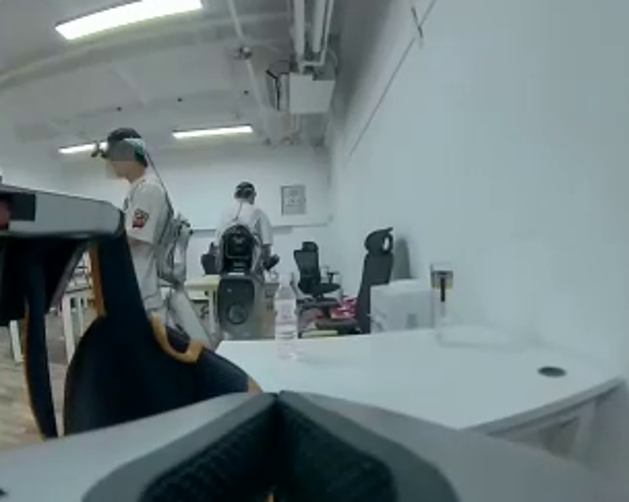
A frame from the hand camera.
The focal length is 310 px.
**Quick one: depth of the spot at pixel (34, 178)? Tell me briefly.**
About 4.19m from the camera.

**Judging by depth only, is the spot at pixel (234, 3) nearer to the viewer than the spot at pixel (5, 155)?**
yes

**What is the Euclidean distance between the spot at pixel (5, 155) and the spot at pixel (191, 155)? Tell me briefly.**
About 3.30m apart.

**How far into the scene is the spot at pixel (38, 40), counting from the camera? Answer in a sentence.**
Its depth is about 2.29m.

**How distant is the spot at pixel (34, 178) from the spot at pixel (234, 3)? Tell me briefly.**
Roughly 4.68m in a straight line.

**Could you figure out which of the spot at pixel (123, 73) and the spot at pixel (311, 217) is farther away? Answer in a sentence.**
The spot at pixel (311, 217) sits farther back.

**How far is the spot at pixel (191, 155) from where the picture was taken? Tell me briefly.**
About 4.89m.

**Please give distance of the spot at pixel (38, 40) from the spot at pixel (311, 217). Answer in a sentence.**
I get 4.52m.

